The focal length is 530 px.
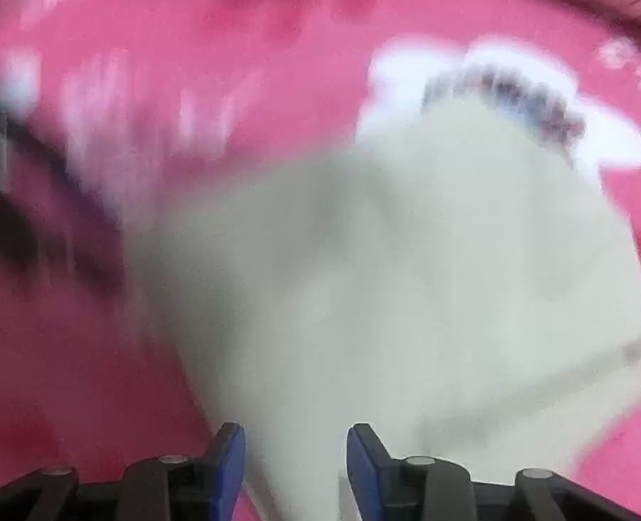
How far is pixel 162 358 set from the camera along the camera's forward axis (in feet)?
0.955

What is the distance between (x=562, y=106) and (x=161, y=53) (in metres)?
0.389

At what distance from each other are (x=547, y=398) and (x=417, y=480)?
0.607 feet

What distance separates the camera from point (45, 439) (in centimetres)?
26.2

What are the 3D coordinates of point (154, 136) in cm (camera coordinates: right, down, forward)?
(-13.3, -10.4, 41.8)

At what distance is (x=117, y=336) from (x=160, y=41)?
0.369 meters

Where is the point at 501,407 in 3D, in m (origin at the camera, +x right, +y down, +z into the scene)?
(0.088, 0.069, 0.244)

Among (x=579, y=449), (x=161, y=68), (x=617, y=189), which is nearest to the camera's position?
(x=579, y=449)

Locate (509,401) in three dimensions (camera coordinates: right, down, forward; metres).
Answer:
(0.093, 0.066, 0.245)

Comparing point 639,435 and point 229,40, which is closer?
point 639,435

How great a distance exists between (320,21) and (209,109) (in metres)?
0.181

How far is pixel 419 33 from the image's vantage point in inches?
19.93

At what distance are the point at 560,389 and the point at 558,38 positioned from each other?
41.3 cm

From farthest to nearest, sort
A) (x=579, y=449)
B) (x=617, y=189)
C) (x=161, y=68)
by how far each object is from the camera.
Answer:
1. (x=161, y=68)
2. (x=617, y=189)
3. (x=579, y=449)

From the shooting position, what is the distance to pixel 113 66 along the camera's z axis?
19.87 inches

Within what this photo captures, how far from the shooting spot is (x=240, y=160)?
394mm

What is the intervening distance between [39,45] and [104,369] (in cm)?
48.5

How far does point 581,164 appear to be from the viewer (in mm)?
381

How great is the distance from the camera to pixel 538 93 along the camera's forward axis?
1.435 feet

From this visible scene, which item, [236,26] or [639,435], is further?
[236,26]

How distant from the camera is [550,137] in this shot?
0.401 metres

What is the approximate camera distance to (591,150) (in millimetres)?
392
